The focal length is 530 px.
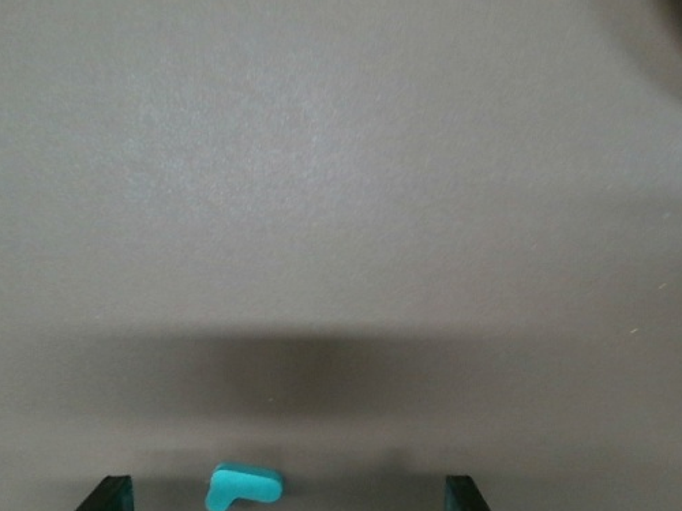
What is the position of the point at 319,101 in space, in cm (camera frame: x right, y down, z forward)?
(-0.8, -5.3, 18.7)

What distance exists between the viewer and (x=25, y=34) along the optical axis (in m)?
0.18

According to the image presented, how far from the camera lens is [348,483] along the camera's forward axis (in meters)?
0.19

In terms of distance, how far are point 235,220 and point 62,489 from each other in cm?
11.4

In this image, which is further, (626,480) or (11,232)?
(626,480)

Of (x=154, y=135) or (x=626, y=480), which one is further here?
(x=626, y=480)

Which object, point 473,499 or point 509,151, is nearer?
point 473,499

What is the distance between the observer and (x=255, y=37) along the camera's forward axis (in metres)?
0.18

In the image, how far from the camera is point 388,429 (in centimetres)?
19.1

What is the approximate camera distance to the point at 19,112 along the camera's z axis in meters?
0.18

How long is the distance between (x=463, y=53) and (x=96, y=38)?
0.13 meters

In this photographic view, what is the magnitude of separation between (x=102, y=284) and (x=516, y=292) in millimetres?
148

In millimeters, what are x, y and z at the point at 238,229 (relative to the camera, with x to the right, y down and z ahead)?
(-36, -9, 184)

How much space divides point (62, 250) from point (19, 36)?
0.07 meters

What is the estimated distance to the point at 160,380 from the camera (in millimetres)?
182

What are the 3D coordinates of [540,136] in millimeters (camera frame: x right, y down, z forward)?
(72, -43, 196)

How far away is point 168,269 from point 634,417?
0.601 feet

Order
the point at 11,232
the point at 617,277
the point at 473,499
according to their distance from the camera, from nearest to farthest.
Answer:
1. the point at 473,499
2. the point at 11,232
3. the point at 617,277

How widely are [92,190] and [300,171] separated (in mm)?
72

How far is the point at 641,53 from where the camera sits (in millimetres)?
200

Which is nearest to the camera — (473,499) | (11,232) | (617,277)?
(473,499)

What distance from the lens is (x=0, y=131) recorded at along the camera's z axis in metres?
0.18

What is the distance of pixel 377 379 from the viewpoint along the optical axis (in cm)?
19.1
